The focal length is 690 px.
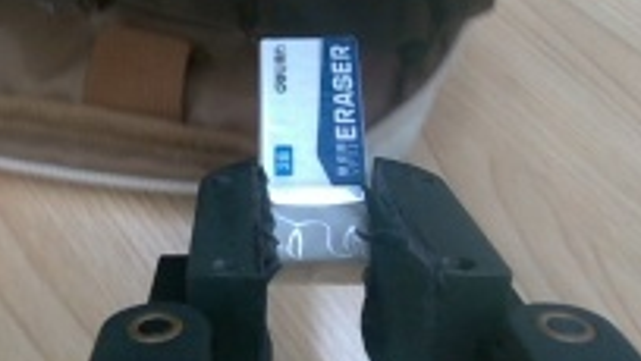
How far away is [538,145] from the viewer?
0.182 metres

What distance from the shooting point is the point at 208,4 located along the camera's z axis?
18.7 centimetres

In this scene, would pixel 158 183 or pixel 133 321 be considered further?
pixel 158 183

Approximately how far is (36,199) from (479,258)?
124 mm

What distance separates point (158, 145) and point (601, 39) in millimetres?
128

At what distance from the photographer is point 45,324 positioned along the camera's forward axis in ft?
0.488

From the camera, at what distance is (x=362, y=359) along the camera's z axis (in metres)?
0.151

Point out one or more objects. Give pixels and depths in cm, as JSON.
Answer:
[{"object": "eraser", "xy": [309, 139], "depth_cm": 9.4}]

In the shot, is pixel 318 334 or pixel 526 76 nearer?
pixel 318 334

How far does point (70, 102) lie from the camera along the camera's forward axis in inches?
6.73

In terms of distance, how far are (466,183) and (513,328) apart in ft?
0.345

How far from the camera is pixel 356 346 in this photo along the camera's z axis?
153 mm

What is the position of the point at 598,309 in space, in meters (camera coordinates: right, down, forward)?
(0.063, 0.029, 0.161)

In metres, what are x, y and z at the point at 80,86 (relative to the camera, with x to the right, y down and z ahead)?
(-0.063, -0.025, 0.173)

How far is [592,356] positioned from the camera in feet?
0.222

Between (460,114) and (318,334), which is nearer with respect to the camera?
(318,334)

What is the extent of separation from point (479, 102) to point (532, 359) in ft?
0.419

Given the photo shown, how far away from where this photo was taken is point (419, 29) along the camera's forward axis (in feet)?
0.604
